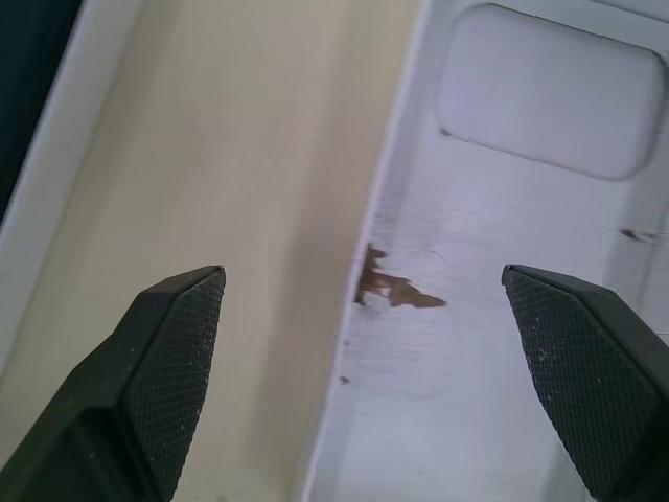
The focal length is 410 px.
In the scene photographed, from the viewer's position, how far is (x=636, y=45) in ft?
0.463

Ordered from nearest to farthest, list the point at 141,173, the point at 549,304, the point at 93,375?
the point at 93,375
the point at 549,304
the point at 141,173

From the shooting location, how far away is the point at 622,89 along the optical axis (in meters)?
0.142

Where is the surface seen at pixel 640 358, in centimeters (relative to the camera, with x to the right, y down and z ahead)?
(4.7, 1.6, 6.1)

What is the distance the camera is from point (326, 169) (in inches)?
5.41

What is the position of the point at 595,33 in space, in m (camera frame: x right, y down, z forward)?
(0.092, -0.075, 0.140)

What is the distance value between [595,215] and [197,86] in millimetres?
143

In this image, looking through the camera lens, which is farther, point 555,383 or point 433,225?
point 433,225

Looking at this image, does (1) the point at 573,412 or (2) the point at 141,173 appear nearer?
(1) the point at 573,412

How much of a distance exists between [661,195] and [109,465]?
0.171m

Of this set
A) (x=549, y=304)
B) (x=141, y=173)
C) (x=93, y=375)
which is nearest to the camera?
(x=93, y=375)

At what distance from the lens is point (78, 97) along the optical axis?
125mm

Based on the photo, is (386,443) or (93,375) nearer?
(93,375)

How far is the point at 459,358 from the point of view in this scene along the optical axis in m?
0.141

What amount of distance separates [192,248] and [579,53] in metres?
0.148

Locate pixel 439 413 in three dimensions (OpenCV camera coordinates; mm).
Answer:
(38, 56, 141)

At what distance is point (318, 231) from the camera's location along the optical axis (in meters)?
0.138

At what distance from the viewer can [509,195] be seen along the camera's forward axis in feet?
0.463

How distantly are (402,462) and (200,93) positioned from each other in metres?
0.142

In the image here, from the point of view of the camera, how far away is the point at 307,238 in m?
0.138

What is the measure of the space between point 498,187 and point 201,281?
0.104 metres

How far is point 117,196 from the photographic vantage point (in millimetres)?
132
